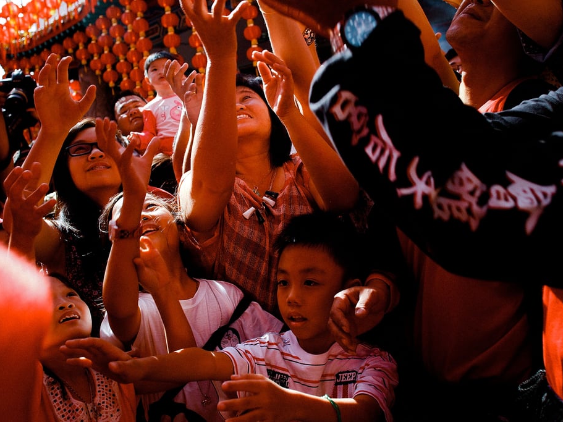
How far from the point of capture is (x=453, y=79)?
1.50m

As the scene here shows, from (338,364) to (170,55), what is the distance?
3.60 metres

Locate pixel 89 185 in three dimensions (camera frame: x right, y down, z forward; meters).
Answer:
(-0.72, -0.10, 1.90)

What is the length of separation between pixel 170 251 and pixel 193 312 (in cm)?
21

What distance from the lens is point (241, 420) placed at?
97cm

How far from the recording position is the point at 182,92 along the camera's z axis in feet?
6.35

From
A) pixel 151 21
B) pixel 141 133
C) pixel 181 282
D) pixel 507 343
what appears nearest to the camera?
pixel 507 343

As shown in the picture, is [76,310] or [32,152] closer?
[76,310]

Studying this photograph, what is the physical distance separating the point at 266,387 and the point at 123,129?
10.4 ft

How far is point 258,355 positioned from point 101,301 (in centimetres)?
66

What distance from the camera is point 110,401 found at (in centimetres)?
137

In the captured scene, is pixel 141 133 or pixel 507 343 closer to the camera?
pixel 507 343

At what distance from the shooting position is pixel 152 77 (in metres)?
4.17

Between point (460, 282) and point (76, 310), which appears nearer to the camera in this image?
point (460, 282)

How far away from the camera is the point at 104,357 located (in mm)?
1181

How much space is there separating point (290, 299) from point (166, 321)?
336 millimetres

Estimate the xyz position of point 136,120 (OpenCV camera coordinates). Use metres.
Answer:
(-1.04, -0.65, 3.63)

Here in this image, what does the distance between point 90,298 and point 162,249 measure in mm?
344

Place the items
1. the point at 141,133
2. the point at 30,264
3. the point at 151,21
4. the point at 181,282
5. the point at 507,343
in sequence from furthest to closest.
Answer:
the point at 151,21
the point at 141,133
the point at 181,282
the point at 30,264
the point at 507,343

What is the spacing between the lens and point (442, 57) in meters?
1.50

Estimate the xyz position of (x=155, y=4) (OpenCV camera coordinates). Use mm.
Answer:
(-1434, -2355, 5755)

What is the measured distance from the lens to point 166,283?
1368 millimetres

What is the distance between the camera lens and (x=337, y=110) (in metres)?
0.57
